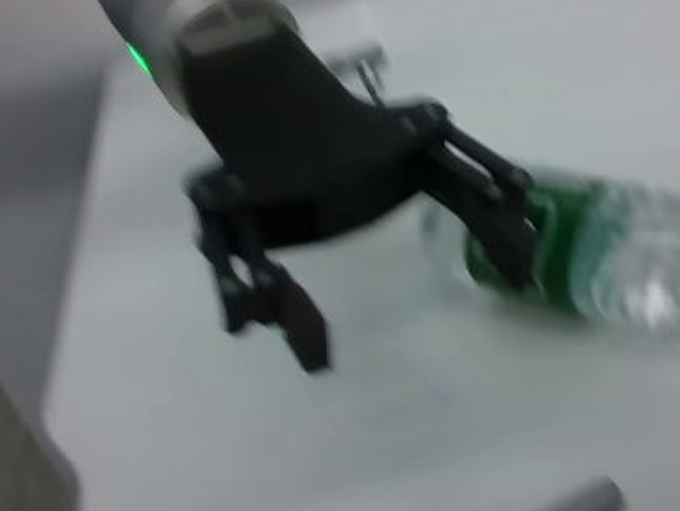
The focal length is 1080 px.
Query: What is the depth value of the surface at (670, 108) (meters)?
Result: 0.588 meters
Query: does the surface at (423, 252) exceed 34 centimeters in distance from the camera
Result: yep
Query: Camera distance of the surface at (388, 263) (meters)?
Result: 0.536 meters
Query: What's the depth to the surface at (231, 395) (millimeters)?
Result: 486 millimeters
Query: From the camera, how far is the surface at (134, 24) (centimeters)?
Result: 40.1 centimeters
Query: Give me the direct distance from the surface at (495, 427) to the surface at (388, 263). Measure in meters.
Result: 0.129 meters
